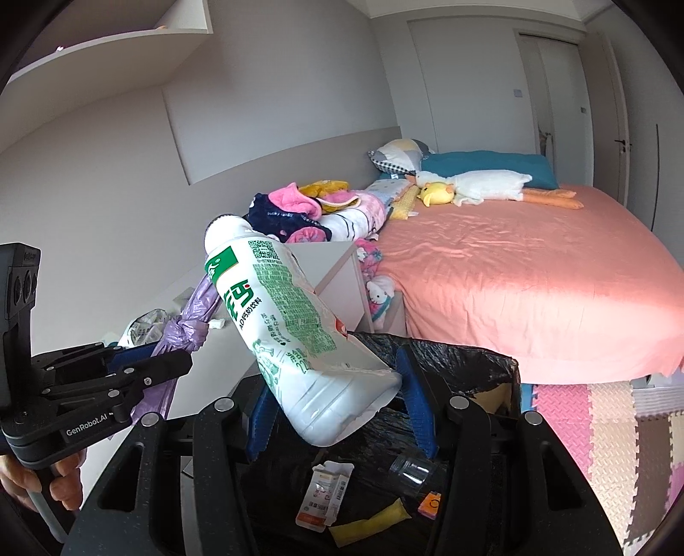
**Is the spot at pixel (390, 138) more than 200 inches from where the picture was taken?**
nope

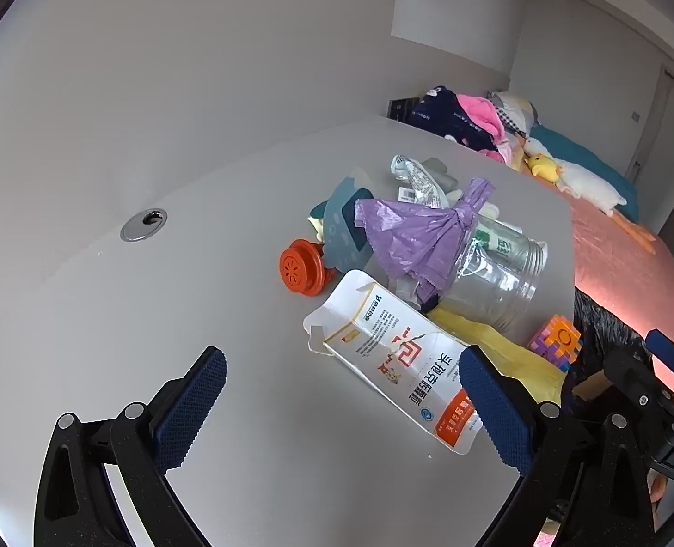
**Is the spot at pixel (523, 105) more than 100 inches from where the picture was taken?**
nope

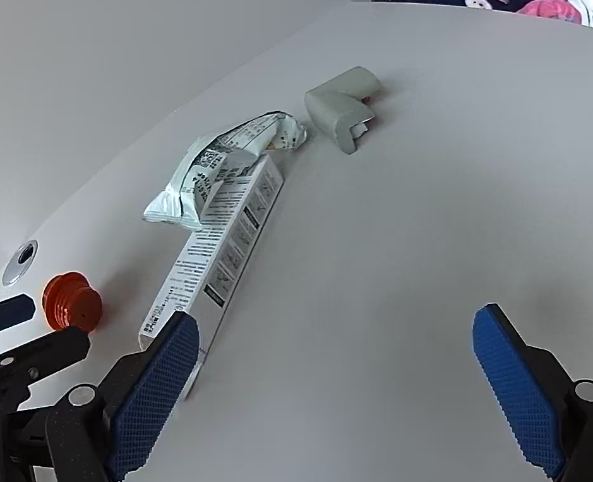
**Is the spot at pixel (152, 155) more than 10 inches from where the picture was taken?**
yep

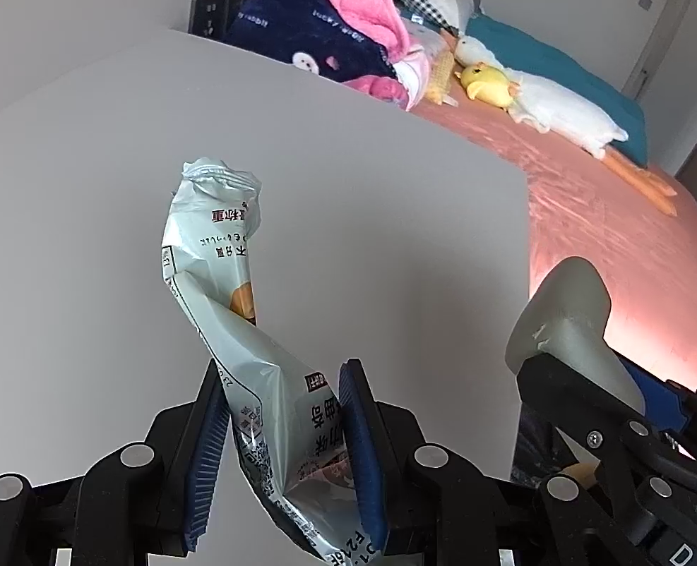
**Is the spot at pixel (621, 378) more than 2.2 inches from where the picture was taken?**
yep

